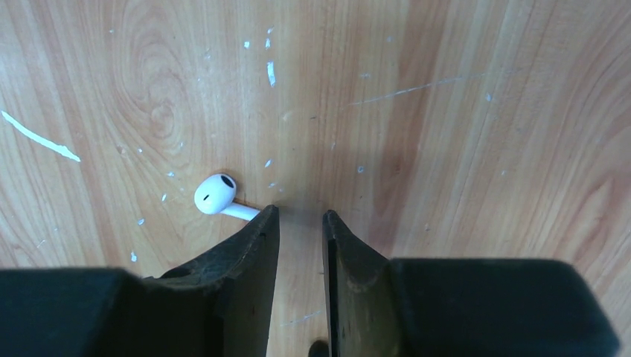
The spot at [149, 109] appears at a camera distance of 130 mm.
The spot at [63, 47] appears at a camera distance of 119 mm.
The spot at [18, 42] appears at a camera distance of 119 mm.
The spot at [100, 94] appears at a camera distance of 128 mm.
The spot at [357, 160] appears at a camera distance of 137 mm.
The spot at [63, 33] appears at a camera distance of 117 mm.
